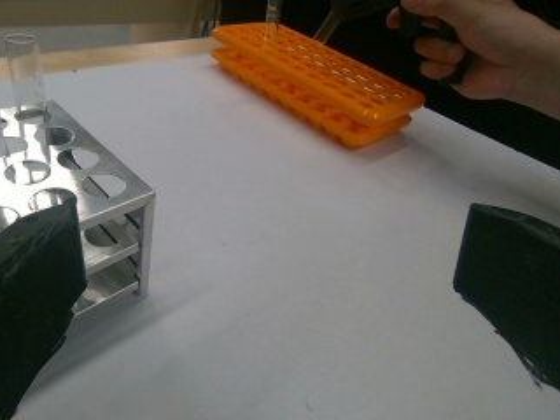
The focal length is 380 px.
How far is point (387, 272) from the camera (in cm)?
26.9
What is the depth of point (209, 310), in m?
0.217
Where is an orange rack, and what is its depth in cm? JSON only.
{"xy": [345, 98], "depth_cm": 37.8}
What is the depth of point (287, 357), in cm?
20.4
